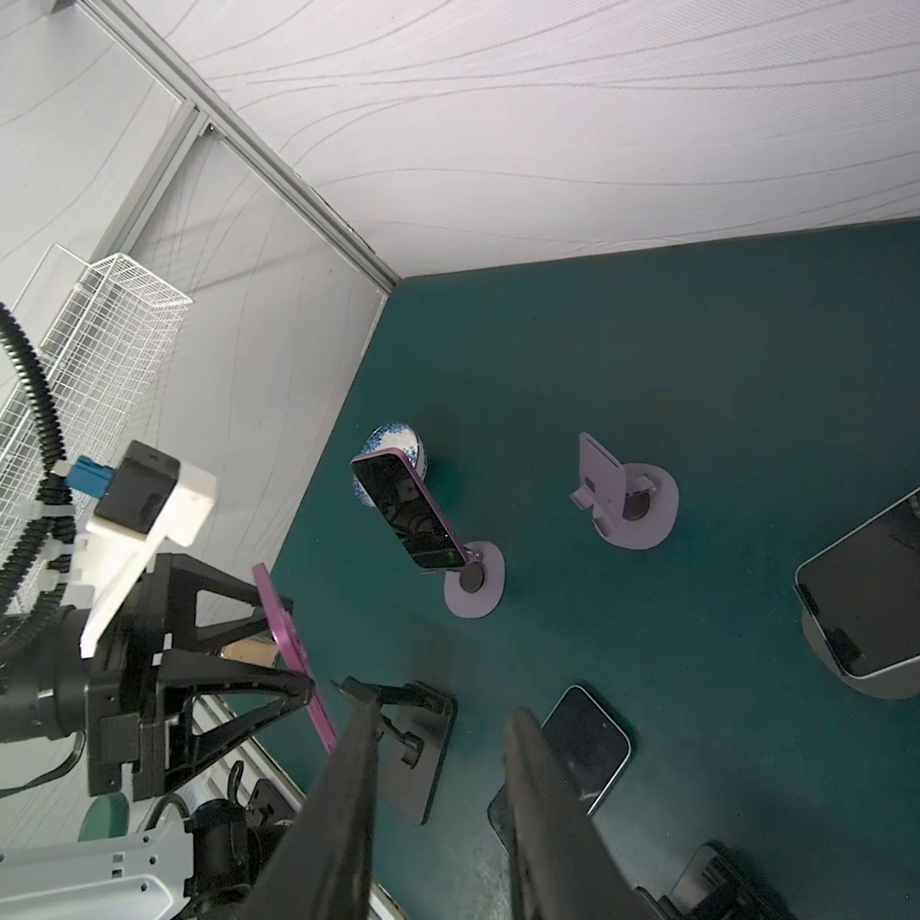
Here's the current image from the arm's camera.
[request] can u tell if the purple phone at (385,474) is left or right of gripper
Answer in JSON.
[reply] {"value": "left"}
[request] i need the depth for the purple phone at (385,474)
Use millimeters. Answer in JSON.
[reply] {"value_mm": 499}
